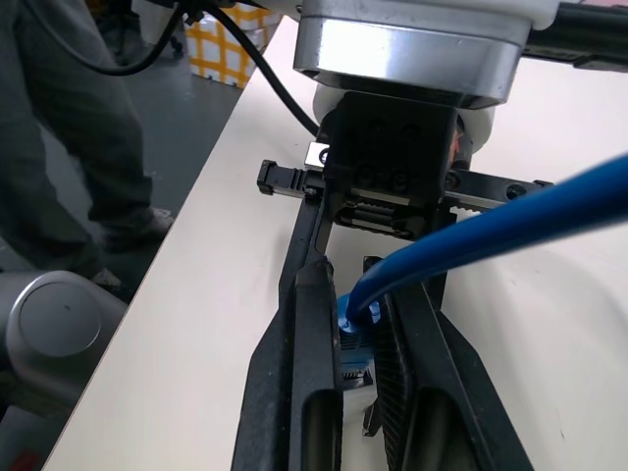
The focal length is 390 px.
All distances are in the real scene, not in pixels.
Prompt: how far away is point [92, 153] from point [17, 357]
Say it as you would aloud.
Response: sixty-six centimetres

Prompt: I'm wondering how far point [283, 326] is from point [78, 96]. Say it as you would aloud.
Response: eighty-one centimetres

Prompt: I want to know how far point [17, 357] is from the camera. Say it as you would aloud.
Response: twenty-seven centimetres

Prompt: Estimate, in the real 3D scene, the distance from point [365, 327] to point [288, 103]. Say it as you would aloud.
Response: sixteen centimetres

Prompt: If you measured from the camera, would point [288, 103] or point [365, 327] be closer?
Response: point [365, 327]

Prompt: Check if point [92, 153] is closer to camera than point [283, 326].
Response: no

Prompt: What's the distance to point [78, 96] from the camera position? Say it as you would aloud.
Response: seventy centimetres

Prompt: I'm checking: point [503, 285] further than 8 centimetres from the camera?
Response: yes

